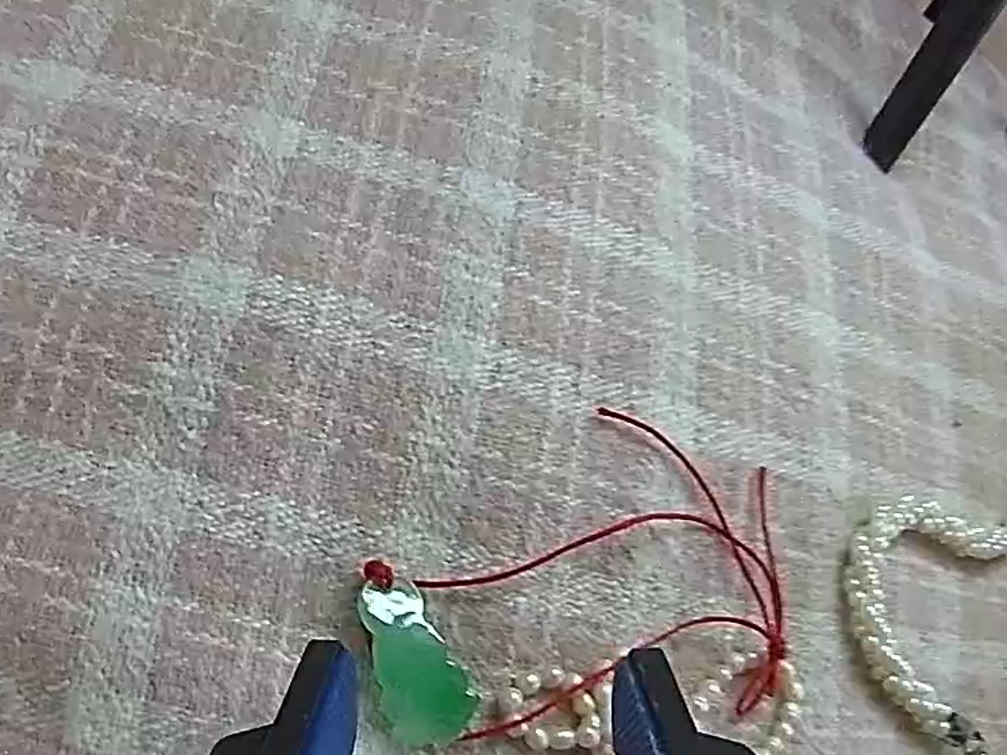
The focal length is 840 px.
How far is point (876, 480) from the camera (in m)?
0.194
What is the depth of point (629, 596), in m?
0.160
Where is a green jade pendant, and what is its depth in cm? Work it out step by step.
Pixel: (425, 692)
Opposite edges: (361, 589), (450, 739)
Size in the image = √((450 − 361)² + (739 − 589)²) = 174 px
Actual size ≈ 3.1 cm
Depth = focal length × actual size / size in the image = 840 × 3.1 / 174 = 15.0 cm
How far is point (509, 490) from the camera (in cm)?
15.7
